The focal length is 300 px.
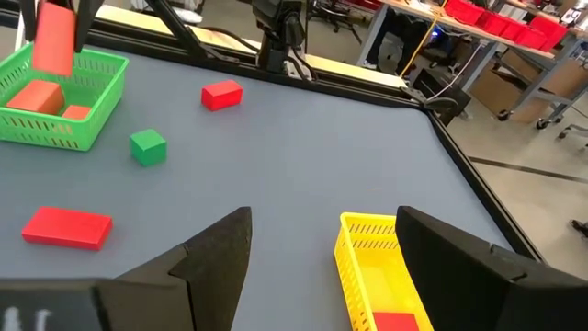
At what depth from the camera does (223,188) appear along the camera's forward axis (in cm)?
35.8

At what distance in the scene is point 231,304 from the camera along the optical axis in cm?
8.3

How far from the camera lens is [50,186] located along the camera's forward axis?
0.298 m

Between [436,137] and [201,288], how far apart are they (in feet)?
2.060

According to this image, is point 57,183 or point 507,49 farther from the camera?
point 507,49

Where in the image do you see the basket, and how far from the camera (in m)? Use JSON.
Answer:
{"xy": [61, 89], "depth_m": 0.359}

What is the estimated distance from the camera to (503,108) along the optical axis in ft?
10.305

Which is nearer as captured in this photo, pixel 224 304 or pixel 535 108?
pixel 224 304

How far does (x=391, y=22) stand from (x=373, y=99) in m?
2.398

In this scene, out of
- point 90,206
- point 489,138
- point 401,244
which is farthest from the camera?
point 489,138

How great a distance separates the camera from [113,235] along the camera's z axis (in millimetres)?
281

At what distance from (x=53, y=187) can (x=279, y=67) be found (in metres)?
0.411

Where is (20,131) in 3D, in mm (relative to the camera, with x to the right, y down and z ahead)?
(-288, -37, 309)

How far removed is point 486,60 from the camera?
2739 millimetres

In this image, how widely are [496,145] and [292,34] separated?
2.817 metres

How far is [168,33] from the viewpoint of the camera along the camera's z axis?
1.948 feet

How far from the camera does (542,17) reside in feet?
8.084

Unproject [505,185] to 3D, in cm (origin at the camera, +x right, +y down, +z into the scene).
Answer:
(159.9, 13.7, 222.6)
